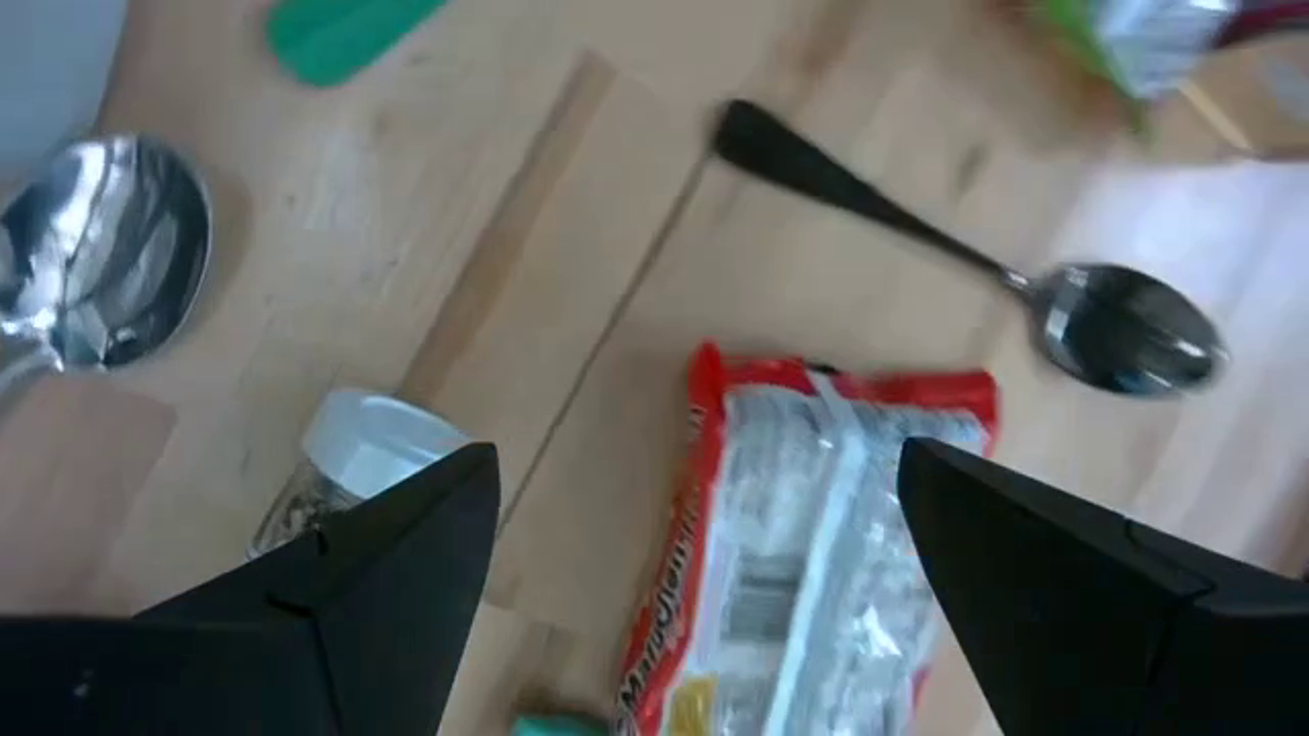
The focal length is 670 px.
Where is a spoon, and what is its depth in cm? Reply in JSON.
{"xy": [107, 221], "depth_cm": 14.5}
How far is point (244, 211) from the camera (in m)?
0.164
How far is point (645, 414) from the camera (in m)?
0.205
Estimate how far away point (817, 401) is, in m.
0.196
